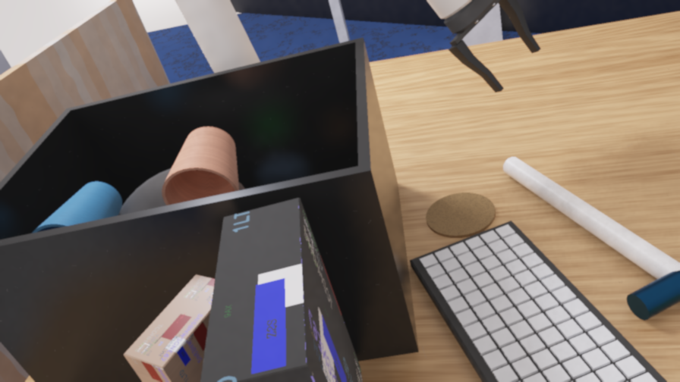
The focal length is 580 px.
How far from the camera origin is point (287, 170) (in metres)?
0.796

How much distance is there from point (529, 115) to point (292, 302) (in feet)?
2.089

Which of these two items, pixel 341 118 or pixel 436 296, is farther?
pixel 341 118

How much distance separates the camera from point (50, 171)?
683 mm

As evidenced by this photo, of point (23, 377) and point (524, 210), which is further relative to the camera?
point (23, 377)

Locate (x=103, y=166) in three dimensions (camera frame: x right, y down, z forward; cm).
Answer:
(-32.7, -3.4, 79.6)

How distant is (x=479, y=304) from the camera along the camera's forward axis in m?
0.582

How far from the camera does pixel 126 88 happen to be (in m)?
1.181

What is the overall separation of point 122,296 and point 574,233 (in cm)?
48.3

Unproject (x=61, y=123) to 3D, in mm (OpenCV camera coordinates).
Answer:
(-350, -85, 724)

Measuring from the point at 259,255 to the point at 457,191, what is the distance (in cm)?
42.2

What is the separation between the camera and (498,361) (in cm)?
51.9

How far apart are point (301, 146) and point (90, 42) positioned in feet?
1.873

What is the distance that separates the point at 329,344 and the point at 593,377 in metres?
0.236

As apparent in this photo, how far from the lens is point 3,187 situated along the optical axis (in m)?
0.602

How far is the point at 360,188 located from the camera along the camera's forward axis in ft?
1.511

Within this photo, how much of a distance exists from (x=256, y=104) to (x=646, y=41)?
687mm

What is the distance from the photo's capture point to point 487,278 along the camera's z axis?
605 mm

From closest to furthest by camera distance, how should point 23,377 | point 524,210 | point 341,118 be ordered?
point 524,210 → point 341,118 → point 23,377

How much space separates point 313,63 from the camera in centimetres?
70.7

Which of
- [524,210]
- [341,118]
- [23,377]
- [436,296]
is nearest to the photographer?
[436,296]

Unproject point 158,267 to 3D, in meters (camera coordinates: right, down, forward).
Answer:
(-0.161, 0.068, 0.512)

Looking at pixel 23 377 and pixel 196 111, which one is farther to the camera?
pixel 23 377
